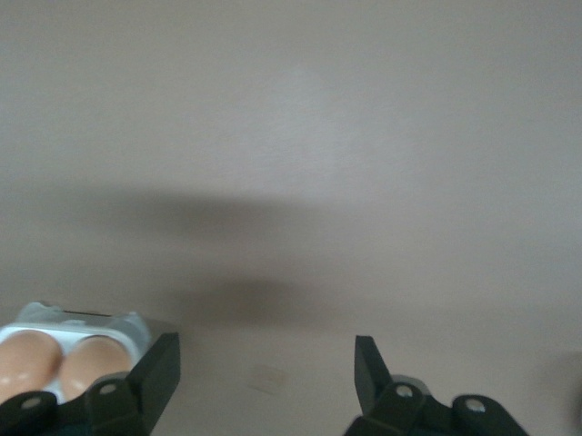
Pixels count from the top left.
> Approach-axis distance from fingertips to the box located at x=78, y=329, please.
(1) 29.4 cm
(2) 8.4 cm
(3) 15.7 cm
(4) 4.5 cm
(2)
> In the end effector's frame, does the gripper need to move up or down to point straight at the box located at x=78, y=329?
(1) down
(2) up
(1)
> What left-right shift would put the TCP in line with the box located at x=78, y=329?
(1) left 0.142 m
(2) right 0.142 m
(1)
